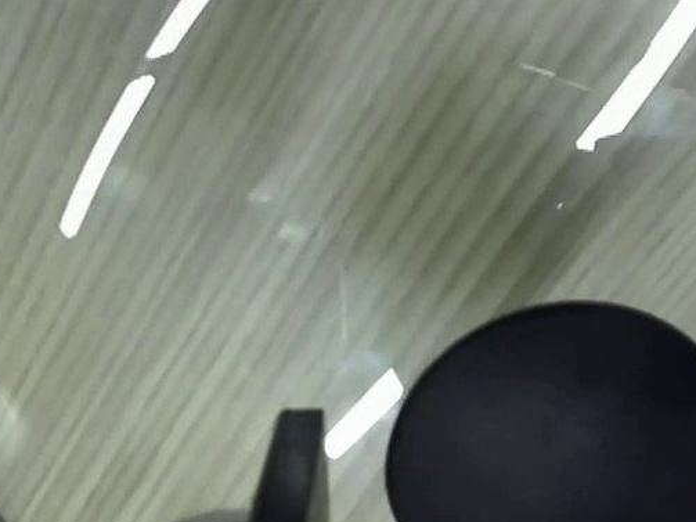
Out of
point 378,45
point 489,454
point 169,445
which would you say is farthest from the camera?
point 169,445

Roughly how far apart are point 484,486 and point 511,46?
3.62 inches

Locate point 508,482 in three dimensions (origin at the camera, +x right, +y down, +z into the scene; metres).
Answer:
(0.026, 0.035, 0.158)

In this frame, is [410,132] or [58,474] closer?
[410,132]

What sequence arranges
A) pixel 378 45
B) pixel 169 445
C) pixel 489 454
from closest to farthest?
1. pixel 489 454
2. pixel 378 45
3. pixel 169 445

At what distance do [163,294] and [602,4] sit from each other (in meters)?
0.110

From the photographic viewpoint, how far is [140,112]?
208 millimetres

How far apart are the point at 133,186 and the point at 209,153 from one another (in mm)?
18

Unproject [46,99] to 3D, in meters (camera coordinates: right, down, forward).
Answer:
(-0.059, -0.031, 0.207)

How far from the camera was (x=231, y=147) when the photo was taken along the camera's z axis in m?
0.211

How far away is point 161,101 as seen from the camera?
20.8cm

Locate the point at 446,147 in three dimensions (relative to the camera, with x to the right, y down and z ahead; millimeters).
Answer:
(21, -23, 213)

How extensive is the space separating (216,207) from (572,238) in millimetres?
77

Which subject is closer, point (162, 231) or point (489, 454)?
point (489, 454)

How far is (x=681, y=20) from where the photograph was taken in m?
0.204

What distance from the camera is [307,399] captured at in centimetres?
23.7

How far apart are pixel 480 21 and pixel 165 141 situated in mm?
68

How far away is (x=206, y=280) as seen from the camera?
223mm

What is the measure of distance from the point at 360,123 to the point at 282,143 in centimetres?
1.6

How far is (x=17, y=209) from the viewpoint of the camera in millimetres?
216

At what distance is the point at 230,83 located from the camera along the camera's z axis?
0.206 m

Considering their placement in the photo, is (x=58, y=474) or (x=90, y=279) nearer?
(x=90, y=279)

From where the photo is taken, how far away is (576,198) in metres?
0.219
